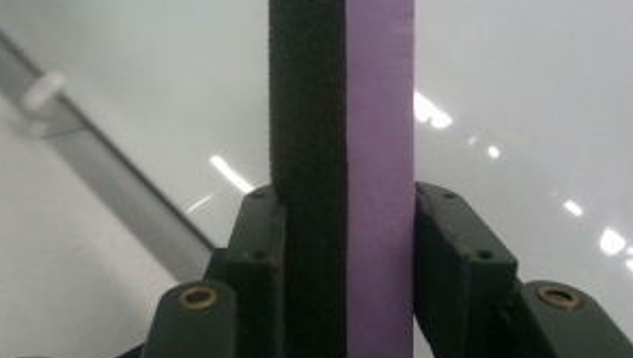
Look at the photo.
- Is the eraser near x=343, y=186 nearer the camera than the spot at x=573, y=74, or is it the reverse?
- the eraser near x=343, y=186
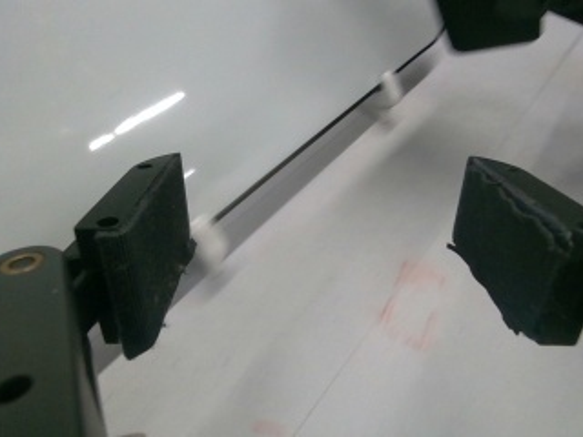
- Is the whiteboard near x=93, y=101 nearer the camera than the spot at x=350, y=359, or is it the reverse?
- the whiteboard near x=93, y=101
